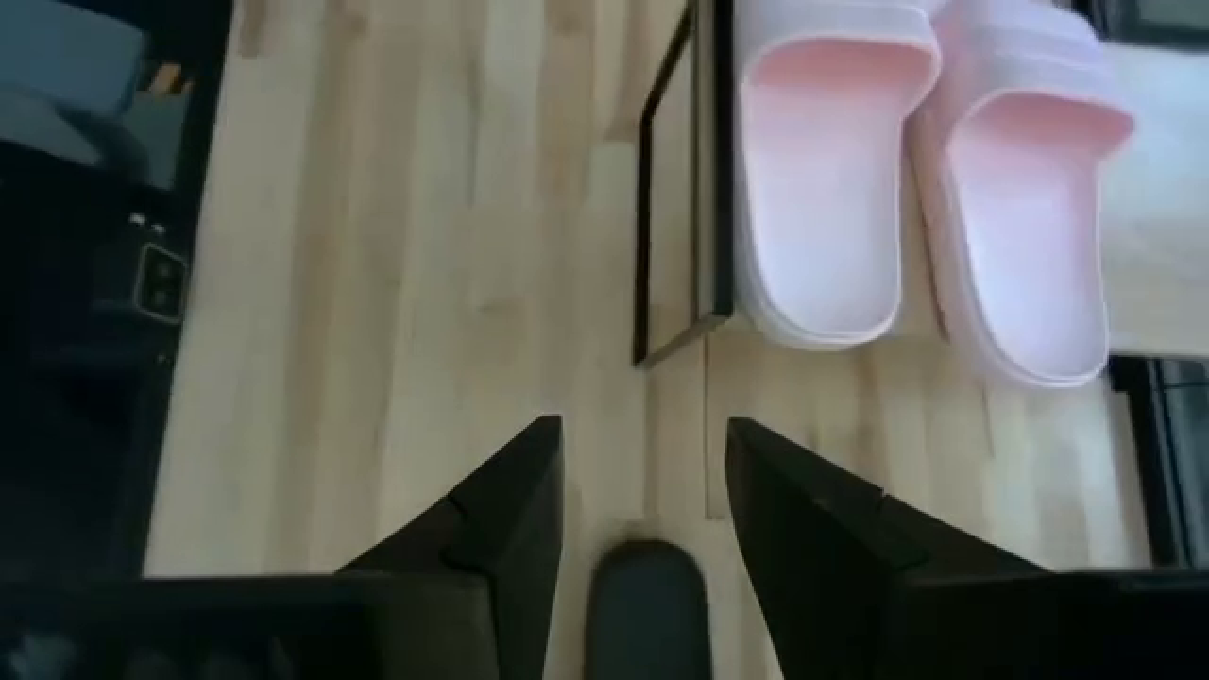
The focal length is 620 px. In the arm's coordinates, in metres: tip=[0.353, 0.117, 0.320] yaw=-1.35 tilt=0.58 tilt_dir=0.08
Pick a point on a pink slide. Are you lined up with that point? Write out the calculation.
Pink slide: pixel (1022, 123)
Where the gripper would land: (572, 464)
Offset right in the image ~ 0.213 m
Offset up in the image ~ 0.165 m
Image right, in the arm's axes = (cos(yaw), sin(yaw)) = (cos(-1.35), sin(-1.35)) = (0.219, -0.976)
Image up, in the arm's axes = (-sin(yaw), cos(yaw)) = (0.976, 0.219)
Move = offset right * image right + offset up * image up = 0.213 * (0.219, -0.976) + 0.165 * (0.976, 0.219) = (0.208, -0.172) m
New position = tip + move = (0.353, 0.117) + (0.208, -0.172) = (0.561, -0.055) m
Distance to move = sqrt(0.208**2 + (-0.172)**2) = 0.270 m
Lined up (within 0.02 m)? 0.270 >= 0.02, so no
